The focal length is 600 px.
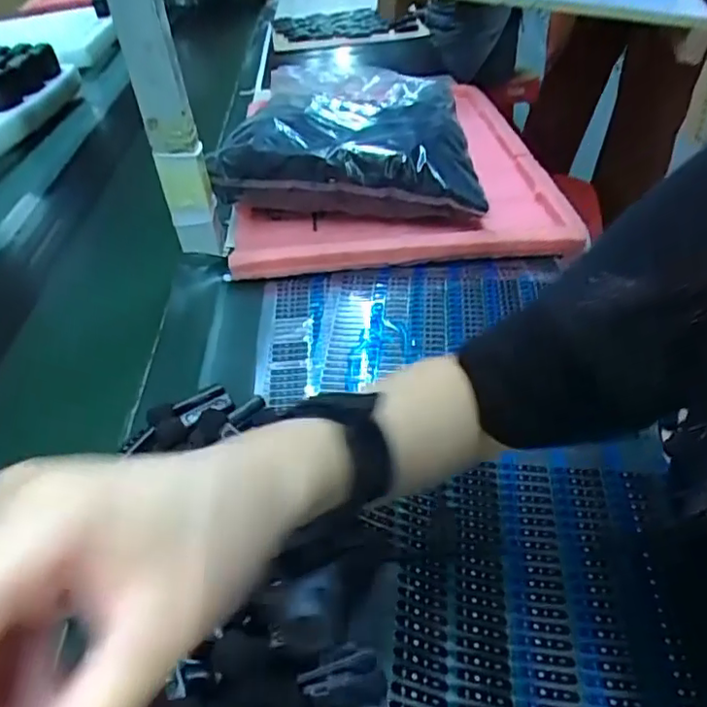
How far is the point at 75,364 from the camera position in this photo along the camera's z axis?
3.126 ft

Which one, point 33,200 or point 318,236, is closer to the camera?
point 318,236

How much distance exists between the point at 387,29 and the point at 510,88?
744 mm

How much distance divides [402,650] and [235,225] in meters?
0.53

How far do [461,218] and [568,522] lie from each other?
36.9 centimetres

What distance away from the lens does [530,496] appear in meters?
0.42

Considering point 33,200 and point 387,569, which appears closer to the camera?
point 387,569

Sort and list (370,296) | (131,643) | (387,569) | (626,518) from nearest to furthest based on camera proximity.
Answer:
1. (131,643)
2. (387,569)
3. (626,518)
4. (370,296)

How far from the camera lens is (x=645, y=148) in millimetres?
1423

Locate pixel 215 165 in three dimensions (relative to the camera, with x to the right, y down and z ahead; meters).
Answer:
(-0.150, -0.204, 0.648)

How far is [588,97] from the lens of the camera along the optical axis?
1.44 metres

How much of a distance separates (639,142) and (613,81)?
0.15m

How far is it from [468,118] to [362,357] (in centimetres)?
50.6

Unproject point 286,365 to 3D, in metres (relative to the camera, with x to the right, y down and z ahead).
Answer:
(-0.059, 0.011, 0.531)

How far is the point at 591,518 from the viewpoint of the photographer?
404 mm

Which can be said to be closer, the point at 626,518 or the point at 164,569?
the point at 164,569

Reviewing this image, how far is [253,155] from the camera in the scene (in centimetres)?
64.4

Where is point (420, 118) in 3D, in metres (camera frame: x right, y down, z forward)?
(0.073, -0.253, 0.646)

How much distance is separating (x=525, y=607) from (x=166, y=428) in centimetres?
28.3

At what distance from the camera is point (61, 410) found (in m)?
0.99

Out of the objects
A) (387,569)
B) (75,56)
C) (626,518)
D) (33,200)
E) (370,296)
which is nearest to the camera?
(387,569)

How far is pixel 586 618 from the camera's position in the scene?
353 millimetres

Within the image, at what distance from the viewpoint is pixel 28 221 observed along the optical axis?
1185 mm
